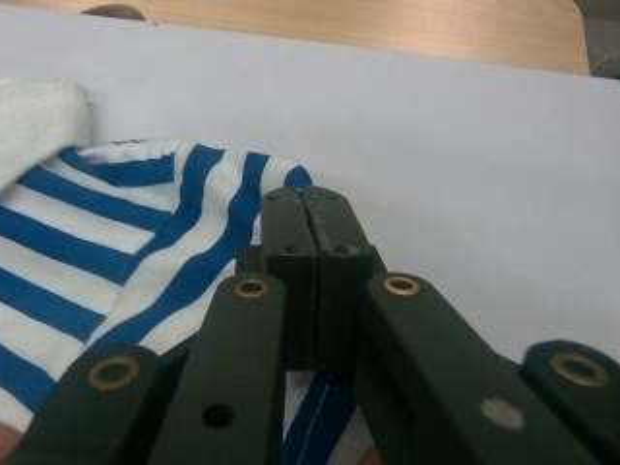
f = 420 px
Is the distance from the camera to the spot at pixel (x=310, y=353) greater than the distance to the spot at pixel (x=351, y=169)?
No
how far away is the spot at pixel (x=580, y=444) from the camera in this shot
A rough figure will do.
47 millimeters
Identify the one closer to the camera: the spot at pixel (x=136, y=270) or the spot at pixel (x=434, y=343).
The spot at pixel (x=434, y=343)
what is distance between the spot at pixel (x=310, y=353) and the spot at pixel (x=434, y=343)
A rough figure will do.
32 millimeters
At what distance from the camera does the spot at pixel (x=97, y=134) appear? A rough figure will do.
156 millimeters
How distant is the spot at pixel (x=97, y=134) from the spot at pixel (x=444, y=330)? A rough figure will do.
147 millimeters
